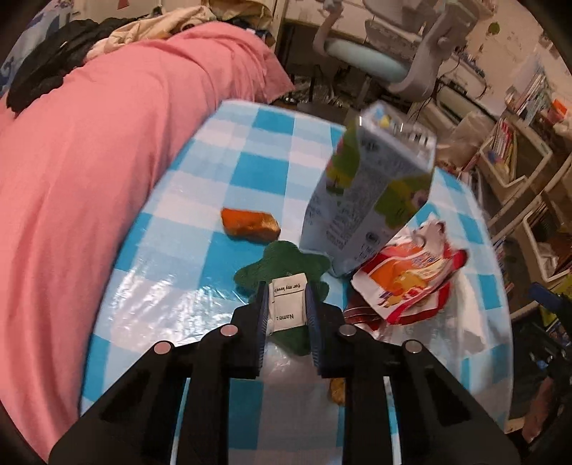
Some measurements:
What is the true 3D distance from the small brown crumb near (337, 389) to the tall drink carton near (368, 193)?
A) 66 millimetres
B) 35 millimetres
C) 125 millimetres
C)
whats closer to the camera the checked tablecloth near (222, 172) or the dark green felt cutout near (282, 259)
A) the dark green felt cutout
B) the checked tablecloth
A)
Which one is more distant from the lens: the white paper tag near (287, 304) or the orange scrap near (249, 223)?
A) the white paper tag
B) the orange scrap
B)
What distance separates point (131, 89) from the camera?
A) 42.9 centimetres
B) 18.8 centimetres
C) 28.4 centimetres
B)
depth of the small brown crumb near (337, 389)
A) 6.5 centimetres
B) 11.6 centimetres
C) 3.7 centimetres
B)
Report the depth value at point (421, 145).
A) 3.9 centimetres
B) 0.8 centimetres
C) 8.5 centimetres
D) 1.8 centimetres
C)
